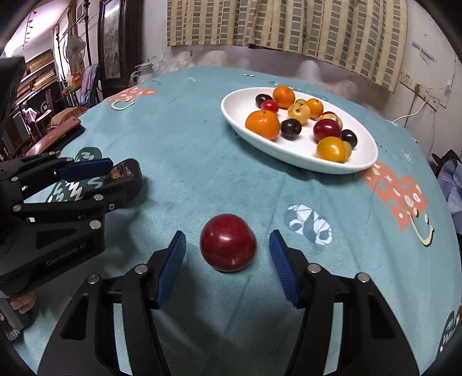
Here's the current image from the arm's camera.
### Pick the farther one: the red apple at (228, 242) or the tan round fruit at (299, 111).
the tan round fruit

### Teleop here, how wide is the red apple at (228, 242) so I can set the jaws? Roughly is fine.
36mm

### Measure the straight-line distance from the tan round fruit at (299, 111) to the red apple at (228, 242). Roughly is fine.
240mm

